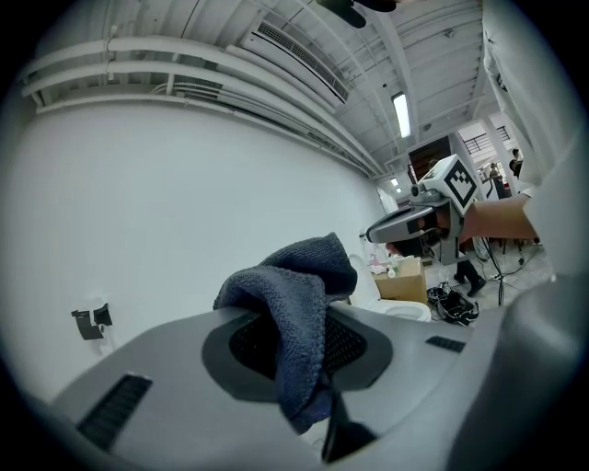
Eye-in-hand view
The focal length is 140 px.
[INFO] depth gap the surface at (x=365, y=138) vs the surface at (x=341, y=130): 72 cm
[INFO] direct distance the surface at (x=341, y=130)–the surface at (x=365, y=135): 113 cm
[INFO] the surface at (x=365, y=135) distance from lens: 222 cm
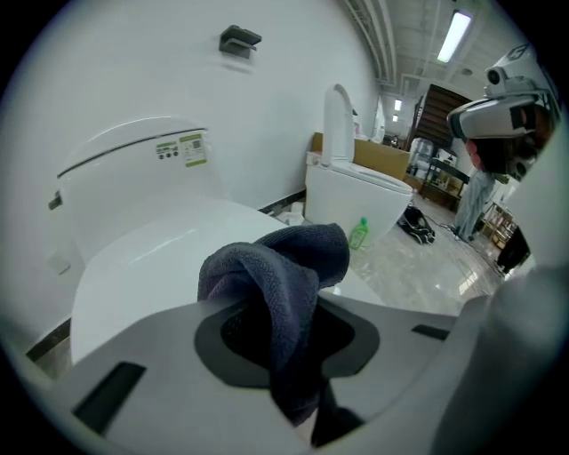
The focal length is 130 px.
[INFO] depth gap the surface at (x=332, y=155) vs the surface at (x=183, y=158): 44 cm
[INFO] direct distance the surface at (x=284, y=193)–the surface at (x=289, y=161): 27 cm
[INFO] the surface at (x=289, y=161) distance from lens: 99 cm
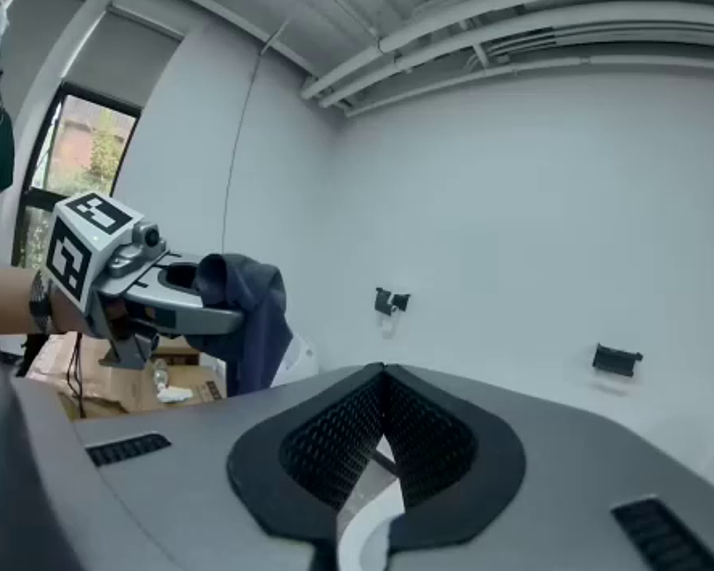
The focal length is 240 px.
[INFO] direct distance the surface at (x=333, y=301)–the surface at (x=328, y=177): 109 cm
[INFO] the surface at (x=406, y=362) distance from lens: 134 cm
